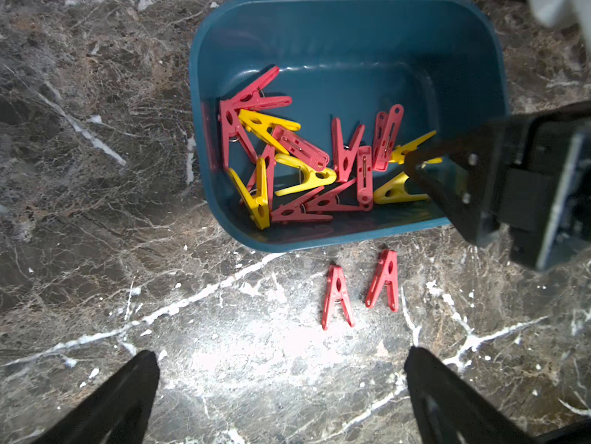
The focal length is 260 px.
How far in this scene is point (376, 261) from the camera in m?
0.263

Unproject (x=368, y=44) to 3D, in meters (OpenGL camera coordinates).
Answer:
(0.065, 0.148, -0.229)

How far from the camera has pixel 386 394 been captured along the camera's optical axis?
10.48 inches

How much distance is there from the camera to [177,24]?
0.217 m

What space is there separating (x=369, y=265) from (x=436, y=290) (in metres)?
0.079

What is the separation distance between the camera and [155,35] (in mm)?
213

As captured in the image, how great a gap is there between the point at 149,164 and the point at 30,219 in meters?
0.100

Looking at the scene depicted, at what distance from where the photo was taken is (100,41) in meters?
0.202

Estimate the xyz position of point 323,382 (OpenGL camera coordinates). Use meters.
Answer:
(0.026, -0.142, -0.251)

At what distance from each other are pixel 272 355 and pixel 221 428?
0.240ft

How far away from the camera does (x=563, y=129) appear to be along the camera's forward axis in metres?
0.116

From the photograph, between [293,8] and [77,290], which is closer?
[293,8]

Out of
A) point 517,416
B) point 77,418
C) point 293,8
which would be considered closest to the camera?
point 77,418

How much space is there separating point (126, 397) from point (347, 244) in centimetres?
20.9

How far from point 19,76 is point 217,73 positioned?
0.529 feet

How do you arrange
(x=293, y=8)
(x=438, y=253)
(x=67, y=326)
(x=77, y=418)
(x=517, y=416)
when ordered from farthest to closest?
(x=517, y=416) → (x=438, y=253) → (x=67, y=326) → (x=293, y=8) → (x=77, y=418)

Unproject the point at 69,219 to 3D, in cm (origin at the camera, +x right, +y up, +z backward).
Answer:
(-18.7, 0.2, -19.9)

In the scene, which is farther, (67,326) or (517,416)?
(517,416)

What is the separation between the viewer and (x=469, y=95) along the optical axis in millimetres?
241

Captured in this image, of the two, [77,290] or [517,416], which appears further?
[517,416]

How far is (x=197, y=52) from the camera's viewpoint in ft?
0.520

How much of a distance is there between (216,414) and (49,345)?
148 mm

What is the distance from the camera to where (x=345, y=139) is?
25.0 cm
